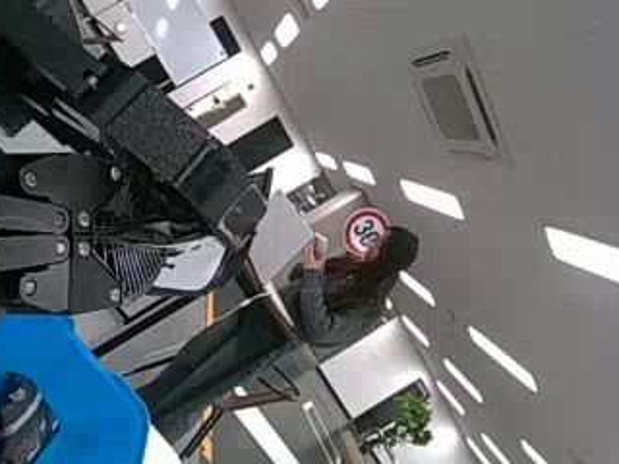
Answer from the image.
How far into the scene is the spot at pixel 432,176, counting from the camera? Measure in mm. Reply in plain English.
From the viewpoint of this photo, the spot at pixel 432,176 is 4393 millimeters away.
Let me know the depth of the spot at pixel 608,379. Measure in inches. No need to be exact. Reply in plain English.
The estimated depth of the spot at pixel 608,379 from the camera is 134 inches.
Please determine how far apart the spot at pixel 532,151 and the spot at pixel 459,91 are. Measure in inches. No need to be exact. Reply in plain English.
The straight-line distance between the spot at pixel 532,151 and the spot at pixel 459,91 is 29 inches.
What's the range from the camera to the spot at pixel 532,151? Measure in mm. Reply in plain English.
Measured from the camera, the spot at pixel 532,151 is 2759 millimeters away.
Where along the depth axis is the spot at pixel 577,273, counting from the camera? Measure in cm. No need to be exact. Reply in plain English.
The depth of the spot at pixel 577,273 is 304 centimeters.
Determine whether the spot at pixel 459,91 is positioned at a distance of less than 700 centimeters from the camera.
Yes.
